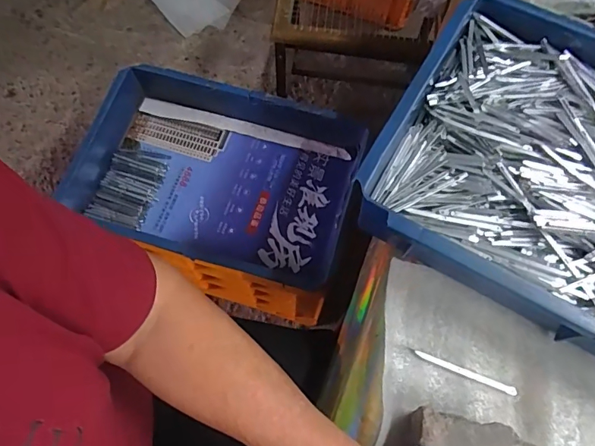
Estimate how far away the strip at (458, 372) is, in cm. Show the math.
Edges: (412, 351), (517, 393)
Real size ≈ 9.9 cm
Size in the image = √((517 − 412)² + (393 − 351)²) = 113 px
Focal length ≈ 450 px
Depth = focal length × real size ÷ size in the image = 450 × 9.9 ÷ 113 = 39.4 cm
